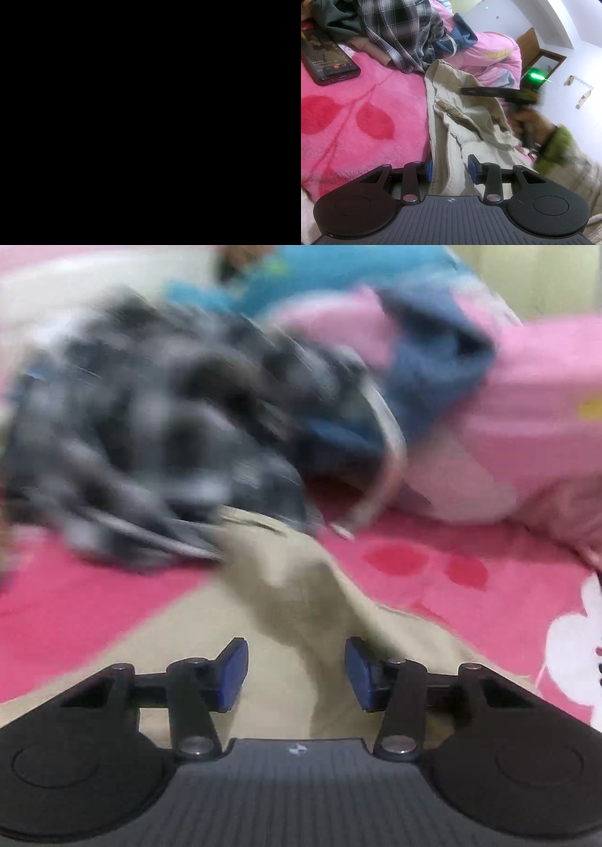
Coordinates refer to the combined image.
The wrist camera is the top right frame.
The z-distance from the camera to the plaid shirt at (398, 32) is 0.199 metres.
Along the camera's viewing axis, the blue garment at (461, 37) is 0.435 metres out.
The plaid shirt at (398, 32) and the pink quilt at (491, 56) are 0.464 metres apart.
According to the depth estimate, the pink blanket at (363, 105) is 0.130 metres from the camera.
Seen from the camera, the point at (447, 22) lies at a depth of 0.425 metres.
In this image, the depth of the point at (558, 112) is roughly 1.585 metres.
